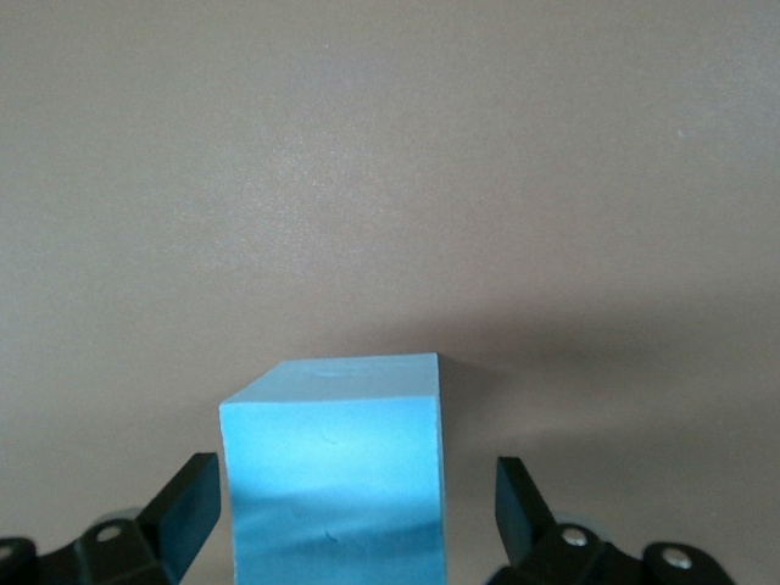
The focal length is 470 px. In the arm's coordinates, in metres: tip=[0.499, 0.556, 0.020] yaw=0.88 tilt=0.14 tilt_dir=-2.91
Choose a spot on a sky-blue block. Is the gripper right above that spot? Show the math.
Sky-blue block: pixel (332, 439)
Where the gripper would land: (362, 466)
Gap right in the picture ≈ -0.001 m
Gap up in the picture ≈ 0.023 m
Picture right, in the arm's axes = (cos(yaw), sin(yaw)) = (cos(0.88), sin(0.88)) = (0.637, 0.771)
Picture up, in the arm's axes = (-sin(yaw), cos(yaw)) = (-0.771, 0.637)
Move = gap right × picture right + gap up × picture up = -0.001 × (0.637, 0.771) + 0.023 × (-0.771, 0.637) = (-0.018, 0.014) m
New position = tip + move = (0.499, 0.556) + (-0.018, 0.014) = (0.481, 0.570) m
Distance to move = √((-0.018)² + 0.014²) = 0.023 m
Lined up (within 0.02 m)? 0.023 ≥ 0.02, so no
